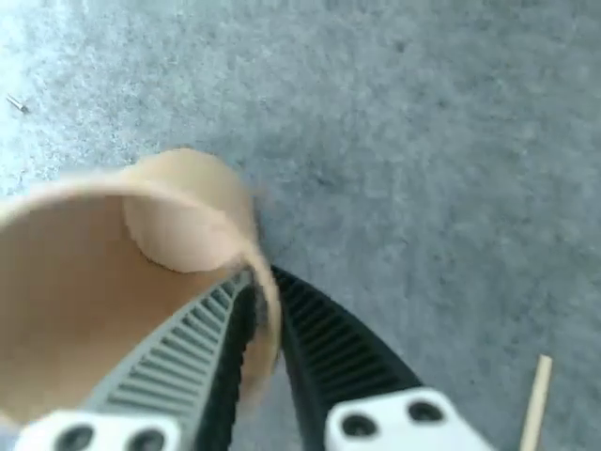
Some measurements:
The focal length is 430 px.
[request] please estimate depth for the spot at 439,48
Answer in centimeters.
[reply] Looks like 20.7 cm.
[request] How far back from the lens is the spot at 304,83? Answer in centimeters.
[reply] 20.5 cm from the camera.
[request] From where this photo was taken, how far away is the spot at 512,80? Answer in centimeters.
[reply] Approximately 20.8 cm.
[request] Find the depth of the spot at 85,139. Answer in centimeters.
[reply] The spot at 85,139 sits about 20.8 cm away.
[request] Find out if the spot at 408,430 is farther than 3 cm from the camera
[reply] Yes
